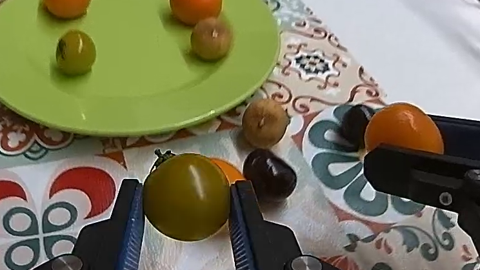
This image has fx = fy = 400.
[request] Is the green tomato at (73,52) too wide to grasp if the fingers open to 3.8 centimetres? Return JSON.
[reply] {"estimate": false}
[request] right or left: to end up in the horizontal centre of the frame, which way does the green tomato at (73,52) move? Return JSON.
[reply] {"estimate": "right"}
